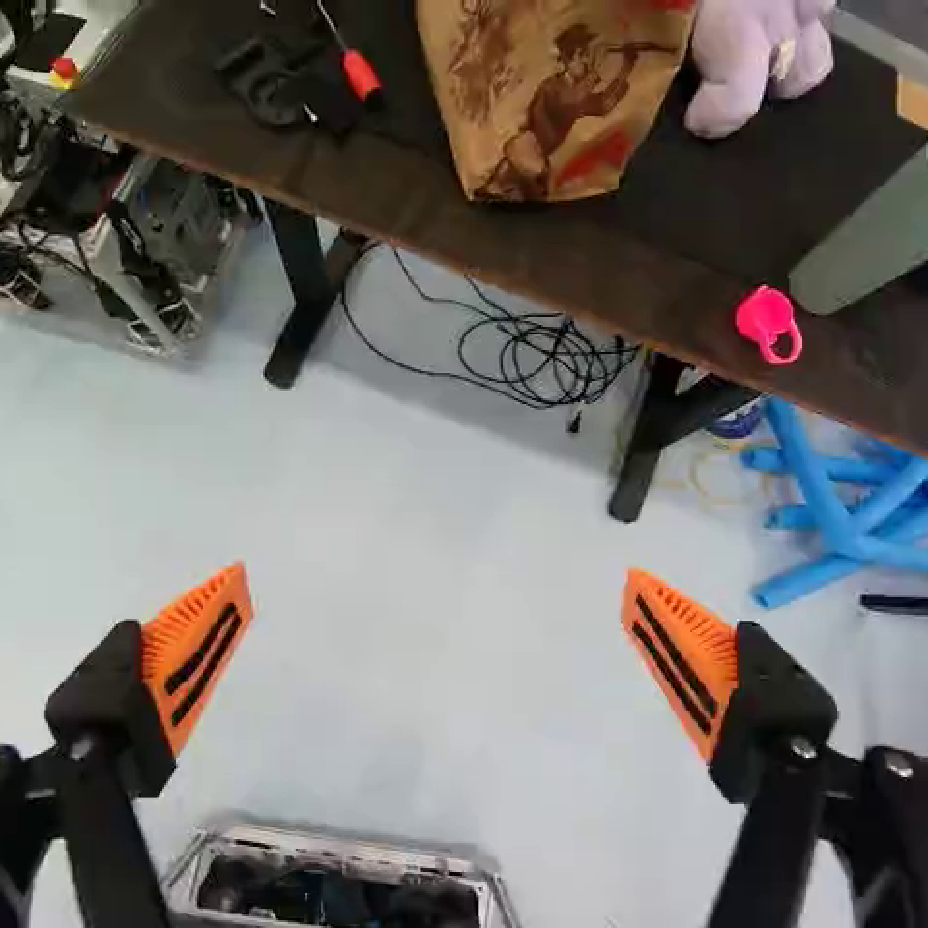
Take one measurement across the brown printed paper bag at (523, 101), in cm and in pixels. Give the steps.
True size ≈ 23.1 cm
Opposite edges: (437, 101), (662, 101)
Size in pixels = 662 − 437 = 225 px
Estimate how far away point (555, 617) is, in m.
1.063
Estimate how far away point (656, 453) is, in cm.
111.9
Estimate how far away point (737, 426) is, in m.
1.150
